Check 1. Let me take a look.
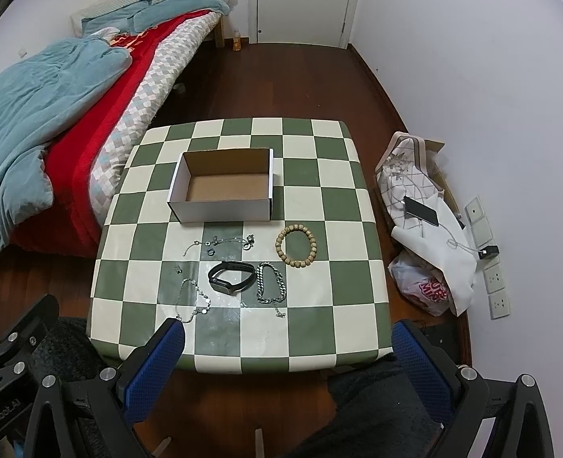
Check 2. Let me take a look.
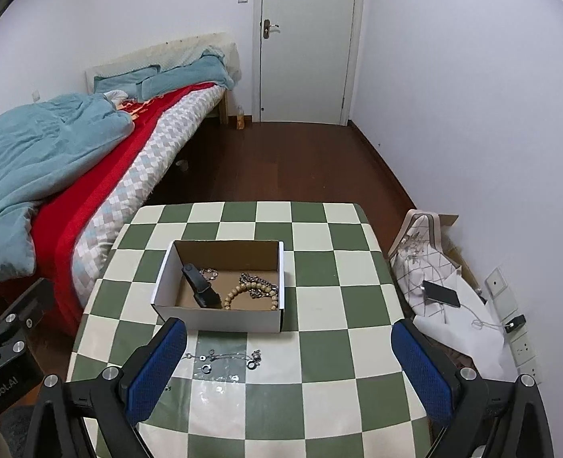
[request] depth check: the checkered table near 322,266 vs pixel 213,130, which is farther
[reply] Of the checkered table near 322,266 and pixel 213,130, the one farther from the camera is pixel 213,130.
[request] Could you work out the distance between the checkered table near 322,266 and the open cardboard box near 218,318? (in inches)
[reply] The distance separating the checkered table near 322,266 and the open cardboard box near 218,318 is roughly 8.4 in.
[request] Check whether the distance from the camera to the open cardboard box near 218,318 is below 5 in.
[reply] No.
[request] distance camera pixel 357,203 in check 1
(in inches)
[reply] The depth of pixel 357,203 in check 1 is 19.5 in.
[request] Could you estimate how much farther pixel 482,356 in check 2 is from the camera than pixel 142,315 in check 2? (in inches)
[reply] The offset in depth of pixel 482,356 in check 2 relative to pixel 142,315 in check 2 is 3.6 in.
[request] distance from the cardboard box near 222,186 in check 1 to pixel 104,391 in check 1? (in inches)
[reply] Measured point to point, the cardboard box near 222,186 in check 1 and pixel 104,391 in check 1 are 18.7 in apart.
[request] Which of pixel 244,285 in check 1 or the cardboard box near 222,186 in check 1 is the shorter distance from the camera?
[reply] Of pixel 244,285 in check 1 and the cardboard box near 222,186 in check 1, the lower depth value goes to pixel 244,285 in check 1.
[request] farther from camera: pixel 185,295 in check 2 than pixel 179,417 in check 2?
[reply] Yes.
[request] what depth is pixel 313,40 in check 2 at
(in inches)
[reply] Pixel 313,40 in check 2 is at a depth of 68.1 in.
